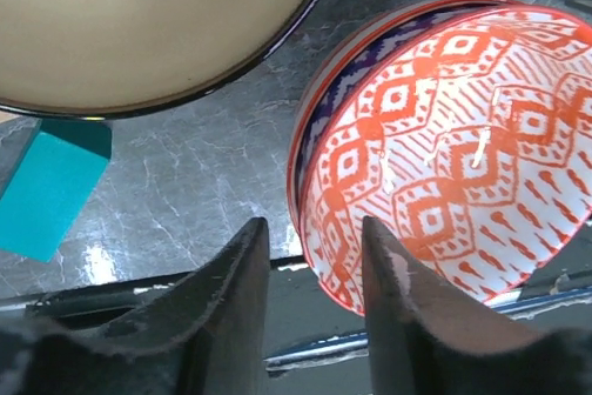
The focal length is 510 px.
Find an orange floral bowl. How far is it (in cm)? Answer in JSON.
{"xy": [466, 151], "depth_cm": 20.1}
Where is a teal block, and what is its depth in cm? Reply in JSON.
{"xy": [65, 158], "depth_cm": 17.3}
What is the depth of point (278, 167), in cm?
22.8
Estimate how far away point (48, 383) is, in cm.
4.2
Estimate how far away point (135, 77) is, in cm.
13.4
